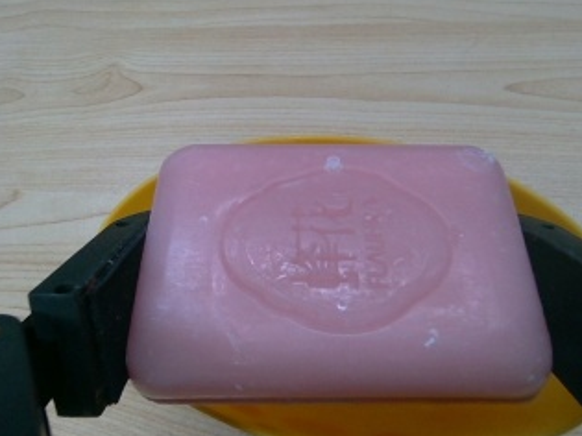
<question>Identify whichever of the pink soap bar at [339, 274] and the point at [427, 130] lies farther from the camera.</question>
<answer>The point at [427, 130].</answer>
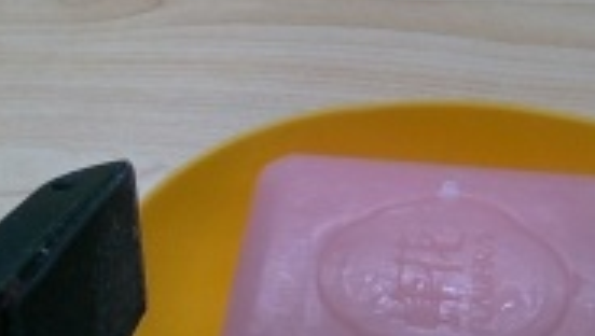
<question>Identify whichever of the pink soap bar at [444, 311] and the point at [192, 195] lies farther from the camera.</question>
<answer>The point at [192, 195].</answer>
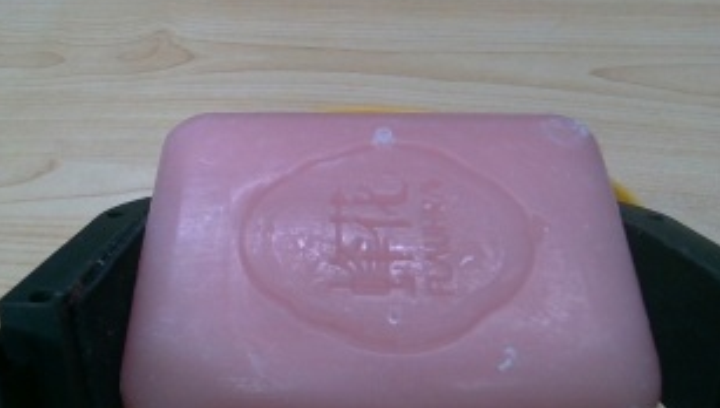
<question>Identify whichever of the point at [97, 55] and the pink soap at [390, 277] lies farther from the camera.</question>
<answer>The point at [97, 55].</answer>
